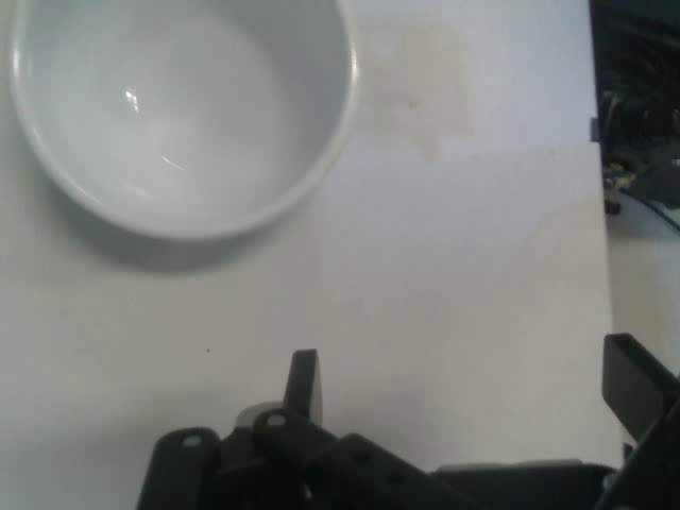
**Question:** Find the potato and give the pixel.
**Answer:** Potato not found.

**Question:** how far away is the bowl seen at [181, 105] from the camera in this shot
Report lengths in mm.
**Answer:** 339

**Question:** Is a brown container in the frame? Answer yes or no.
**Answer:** No.

